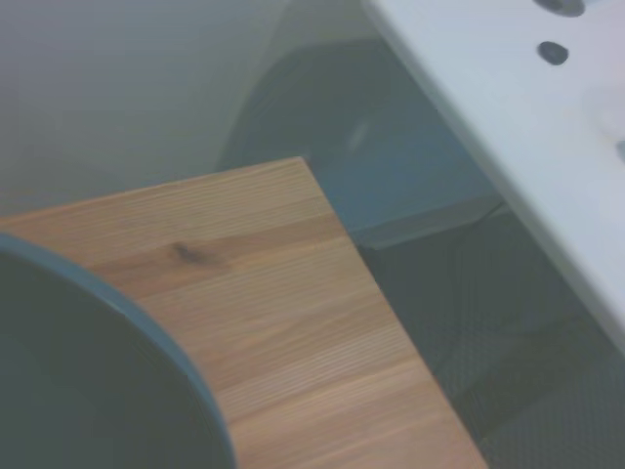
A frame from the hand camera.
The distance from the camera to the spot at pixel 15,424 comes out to 242 mm.
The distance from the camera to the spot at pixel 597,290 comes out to 457 mm.
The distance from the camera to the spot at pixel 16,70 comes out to 644 mm.
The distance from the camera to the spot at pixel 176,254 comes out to 401 mm.
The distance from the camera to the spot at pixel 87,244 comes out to 391 mm.
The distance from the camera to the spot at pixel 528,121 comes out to 547 mm.
